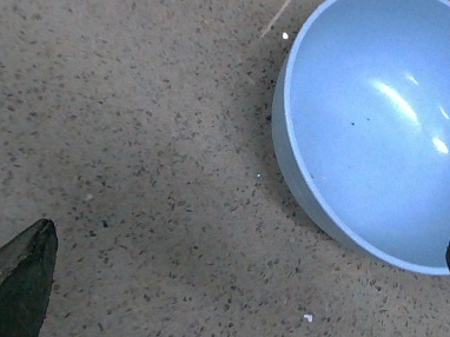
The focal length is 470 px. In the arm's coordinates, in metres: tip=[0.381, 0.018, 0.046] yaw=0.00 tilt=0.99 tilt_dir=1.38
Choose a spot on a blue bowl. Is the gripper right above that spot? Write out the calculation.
Blue bowl: pixel (407, 133)
Going straight down, the gripper lands at: (144, 313)
Error right in the image ≈ 0.140 m
Error up in the image ≈ 0.101 m
Image right, in the arm's axes = (cos(yaw), sin(yaw)) = (cos(0.00), sin(0.00)) = (1.000, 0.000)
Image up, in the arm's axes = (-sin(yaw), cos(yaw)) = (0.000, 1.000)
Move = error right × image right + error up × image up = 0.140 × (1.000, 0.000) + 0.101 × (0.000, 1.000) = (0.140, 0.101) m
New position = tip + move = (0.381, 0.018) + (0.140, 0.101) = (0.521, 0.119) m
Length of the move = √(0.140² + 0.101²) = 0.173 m
Lined up (within 0.02 m)? 0.173 ≥ 0.02, so no
